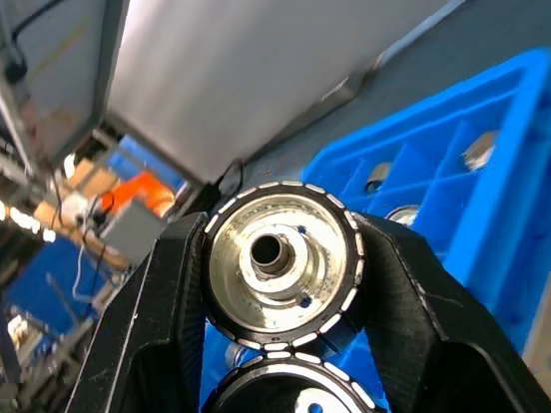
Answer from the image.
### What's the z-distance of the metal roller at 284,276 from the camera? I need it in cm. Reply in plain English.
Along the camera's viewing axis, the metal roller at 284,276 is 8.2 cm out.

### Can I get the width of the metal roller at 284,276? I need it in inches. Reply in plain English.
A grasp on the metal roller at 284,276 requires a jaw opening of about 1.4 in.

